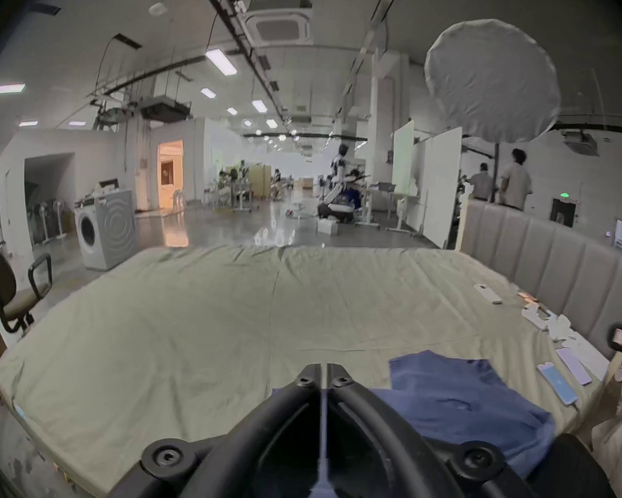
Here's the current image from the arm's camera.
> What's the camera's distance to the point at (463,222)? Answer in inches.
46.0 inches
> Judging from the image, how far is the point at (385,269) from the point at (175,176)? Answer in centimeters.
758.6 centimeters
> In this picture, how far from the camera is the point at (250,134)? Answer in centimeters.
688.5 centimeters
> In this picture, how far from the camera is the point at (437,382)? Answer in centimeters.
33.4 centimeters
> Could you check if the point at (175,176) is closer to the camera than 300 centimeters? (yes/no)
no
